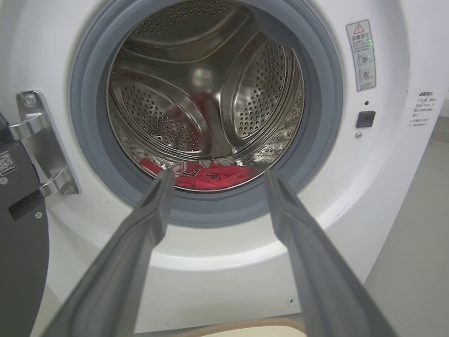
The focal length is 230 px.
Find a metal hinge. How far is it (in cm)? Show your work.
Location: (32, 131)
Edges: (17, 93), (55, 192)
Size in the image = √((55 − 17)² + (192 − 93)²) = 106 px
Real size ≈ 12.1 cm
Distance from the camera = focal length × real size / size in the image = 230 × 12.1 / 106 = 26.3 cm
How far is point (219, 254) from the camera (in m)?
0.413
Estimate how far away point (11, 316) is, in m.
0.243
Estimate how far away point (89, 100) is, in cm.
26.9
